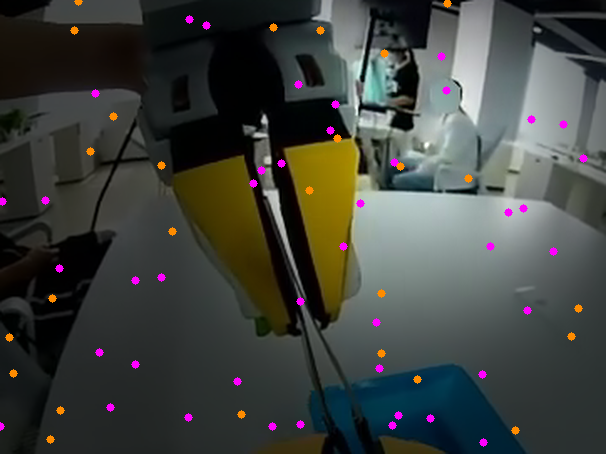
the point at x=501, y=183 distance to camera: 3.84 meters
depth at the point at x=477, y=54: 3.45 meters
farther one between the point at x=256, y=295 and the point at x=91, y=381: the point at x=91, y=381
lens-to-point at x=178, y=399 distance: 0.25 meters
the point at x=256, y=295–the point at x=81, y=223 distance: 2.85 meters
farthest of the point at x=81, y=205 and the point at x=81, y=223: the point at x=81, y=205
